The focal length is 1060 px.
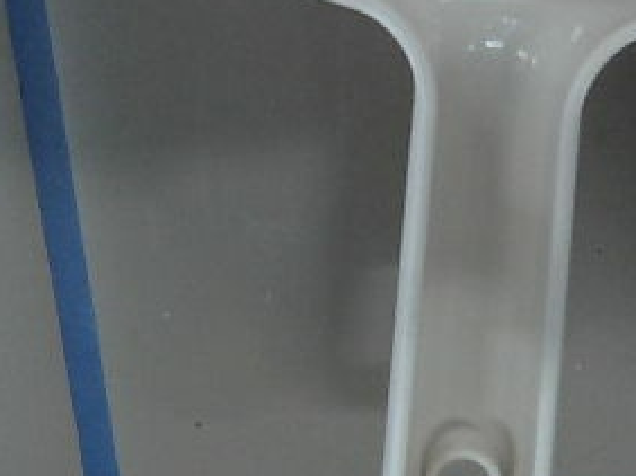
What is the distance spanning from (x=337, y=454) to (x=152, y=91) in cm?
10.8

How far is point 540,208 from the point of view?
188mm

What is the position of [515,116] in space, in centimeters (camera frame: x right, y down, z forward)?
(3.6, -2.2, 19.1)

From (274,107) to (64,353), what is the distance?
0.290ft

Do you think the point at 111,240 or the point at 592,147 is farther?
the point at 111,240

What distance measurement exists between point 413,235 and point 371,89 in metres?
0.079

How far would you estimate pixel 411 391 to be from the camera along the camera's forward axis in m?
0.191

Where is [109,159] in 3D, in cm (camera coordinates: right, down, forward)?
(-5.2, -2.0, 27.1)

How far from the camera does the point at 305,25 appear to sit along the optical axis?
0.256m

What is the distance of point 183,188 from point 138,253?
0.071ft

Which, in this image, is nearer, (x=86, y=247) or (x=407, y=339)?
(x=407, y=339)

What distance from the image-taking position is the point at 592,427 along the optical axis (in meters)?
0.276

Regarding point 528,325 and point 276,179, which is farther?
point 276,179

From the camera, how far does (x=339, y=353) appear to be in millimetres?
278

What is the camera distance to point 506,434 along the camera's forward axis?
0.192 m

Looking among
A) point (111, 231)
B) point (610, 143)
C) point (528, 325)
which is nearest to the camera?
point (528, 325)

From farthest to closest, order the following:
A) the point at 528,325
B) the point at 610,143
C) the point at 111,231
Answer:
the point at 111,231 > the point at 610,143 > the point at 528,325

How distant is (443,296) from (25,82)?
13.1cm

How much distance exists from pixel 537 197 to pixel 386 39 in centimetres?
8.1

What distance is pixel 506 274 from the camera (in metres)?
0.190

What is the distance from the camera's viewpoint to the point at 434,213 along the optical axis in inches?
7.41

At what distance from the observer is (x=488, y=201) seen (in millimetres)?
190

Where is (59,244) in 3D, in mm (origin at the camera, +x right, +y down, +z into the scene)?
(-66, 2, 279)
